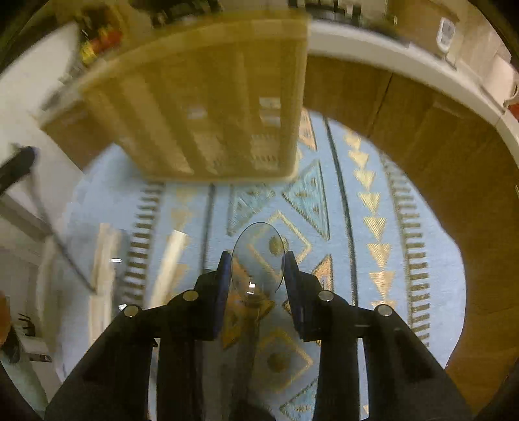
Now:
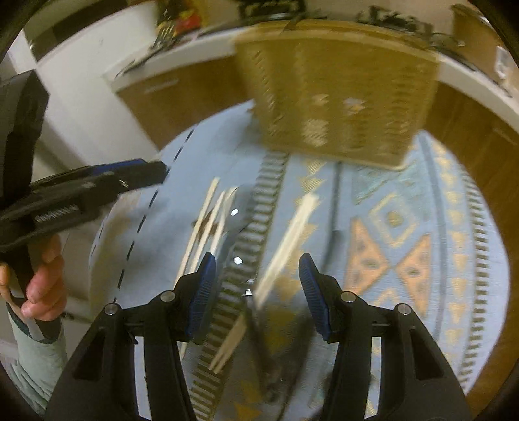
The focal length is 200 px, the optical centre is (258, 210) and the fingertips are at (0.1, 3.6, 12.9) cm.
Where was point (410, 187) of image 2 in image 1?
[306, 198]
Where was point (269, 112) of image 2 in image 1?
[132, 147]
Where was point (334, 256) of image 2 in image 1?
[206, 297]
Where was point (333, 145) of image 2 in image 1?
[202, 169]
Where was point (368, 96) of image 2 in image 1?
[227, 103]
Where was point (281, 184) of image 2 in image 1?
[155, 222]
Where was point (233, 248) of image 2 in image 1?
[120, 294]
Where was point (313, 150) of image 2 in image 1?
[185, 177]
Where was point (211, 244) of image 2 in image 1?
[105, 291]
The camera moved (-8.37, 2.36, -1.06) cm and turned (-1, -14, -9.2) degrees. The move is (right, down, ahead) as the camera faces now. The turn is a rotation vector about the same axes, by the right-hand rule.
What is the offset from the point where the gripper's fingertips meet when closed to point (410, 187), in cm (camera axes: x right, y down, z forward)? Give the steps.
Same point in image 1: (306, 198)
Lens distortion: too large to triangulate
Depth ≈ 17.8 cm
Right of the camera ≈ 17.2 cm
Down from the camera ≈ -2.7 cm
From the fingertips = (right, down, depth) - fingertips = (17.2, -2.7, 17.8) - (0.1, 3.6, 12.9) = (17.1, -6.3, 4.9) cm
Between the fingers? no
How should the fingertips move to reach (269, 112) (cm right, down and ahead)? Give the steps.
Same point in image 1: (132, 147)
Lens distortion: too large to triangulate
Depth ≈ 19.8 cm
Right of the camera ≈ 1.2 cm
Down from the camera ≈ -10.7 cm
From the fingertips = (right, down, depth) - fingertips = (1.2, -10.7, 19.8) - (0.1, 3.6, 12.9) = (1.1, -14.3, 6.9) cm
Between the fingers? no
